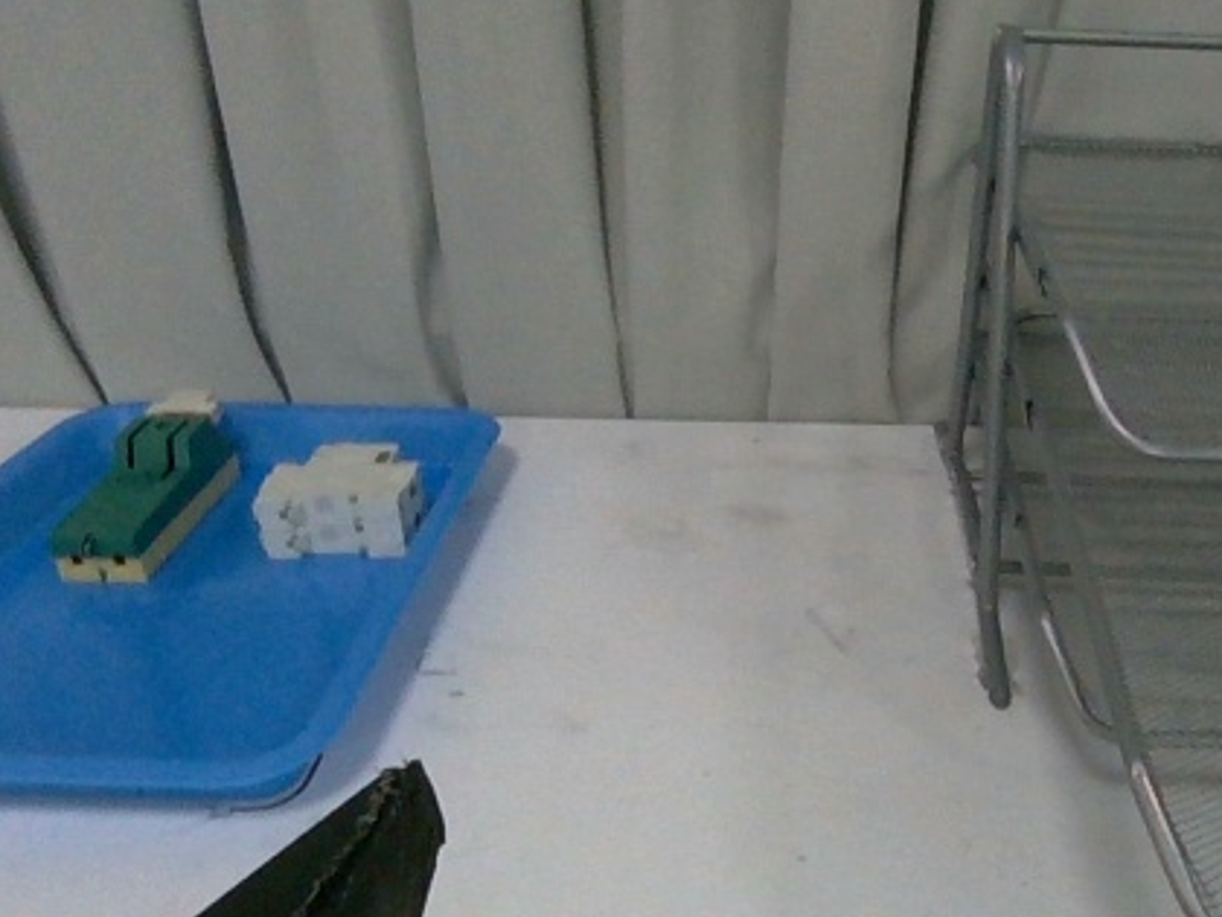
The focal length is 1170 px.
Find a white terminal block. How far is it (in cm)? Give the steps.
Position in the image: (341, 505)
Endpoints: (254, 503), (422, 499)
Size in the image = sqrt((422 - 254)**2 + (503 - 499)**2) = 168 px
True size ~ 8.5 cm
Distance = focal length * true size / size in the image = 1170 * 8.5 / 168 = 59.2 cm
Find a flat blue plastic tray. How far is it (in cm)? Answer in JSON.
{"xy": [149, 609], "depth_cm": 56.9}
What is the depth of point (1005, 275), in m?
0.50
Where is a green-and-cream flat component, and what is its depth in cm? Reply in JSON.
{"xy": [141, 484], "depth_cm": 64.0}
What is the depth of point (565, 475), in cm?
69.5
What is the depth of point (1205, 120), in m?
0.63
